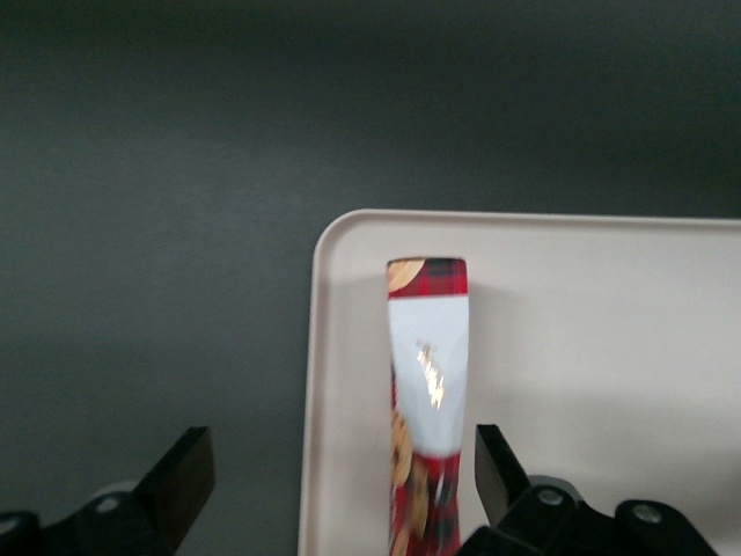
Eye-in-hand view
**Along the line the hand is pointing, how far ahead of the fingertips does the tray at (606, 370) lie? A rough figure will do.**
approximately 12 cm

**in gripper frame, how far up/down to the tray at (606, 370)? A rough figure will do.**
down by 2 cm

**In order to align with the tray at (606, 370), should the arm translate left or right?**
right

